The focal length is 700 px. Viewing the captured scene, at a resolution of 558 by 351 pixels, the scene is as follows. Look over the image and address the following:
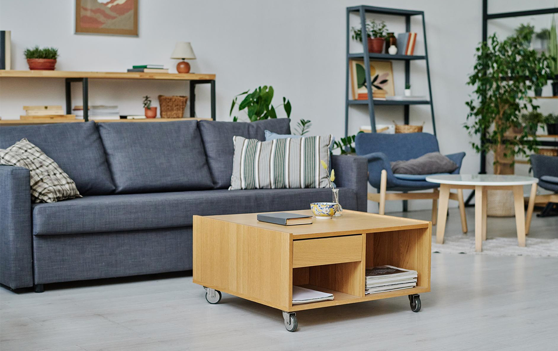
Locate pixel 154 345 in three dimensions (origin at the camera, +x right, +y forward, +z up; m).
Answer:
(-0.45, 2.51, -0.61)

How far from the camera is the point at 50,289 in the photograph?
3.49 meters

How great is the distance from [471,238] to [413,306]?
223 centimetres

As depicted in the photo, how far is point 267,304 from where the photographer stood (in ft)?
9.19

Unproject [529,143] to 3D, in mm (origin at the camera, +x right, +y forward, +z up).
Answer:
(2356, 6566, 300)

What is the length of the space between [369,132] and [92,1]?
8.82 feet

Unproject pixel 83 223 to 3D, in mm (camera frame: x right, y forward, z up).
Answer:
(-964, 3441, -235)

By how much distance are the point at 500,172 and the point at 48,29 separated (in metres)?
4.41

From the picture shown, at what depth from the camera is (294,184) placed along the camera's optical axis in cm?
424

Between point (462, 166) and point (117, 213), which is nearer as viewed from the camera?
point (117, 213)

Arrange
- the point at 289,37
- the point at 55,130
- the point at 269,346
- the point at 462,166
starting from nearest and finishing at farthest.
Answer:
the point at 269,346 → the point at 55,130 → the point at 289,37 → the point at 462,166

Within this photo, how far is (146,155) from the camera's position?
164 inches

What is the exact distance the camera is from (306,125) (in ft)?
20.2

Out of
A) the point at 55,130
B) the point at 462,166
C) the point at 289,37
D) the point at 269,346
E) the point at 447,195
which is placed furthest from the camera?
the point at 462,166

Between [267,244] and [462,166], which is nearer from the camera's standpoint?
[267,244]

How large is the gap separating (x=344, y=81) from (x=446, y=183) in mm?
2023

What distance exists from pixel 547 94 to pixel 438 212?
2.64m

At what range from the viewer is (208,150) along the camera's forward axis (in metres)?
4.45

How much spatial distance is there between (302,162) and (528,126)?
126 inches

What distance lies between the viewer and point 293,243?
8.89 ft

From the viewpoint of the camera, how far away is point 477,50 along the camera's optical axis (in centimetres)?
675

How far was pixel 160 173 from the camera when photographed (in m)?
4.14

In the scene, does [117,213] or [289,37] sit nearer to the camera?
[117,213]
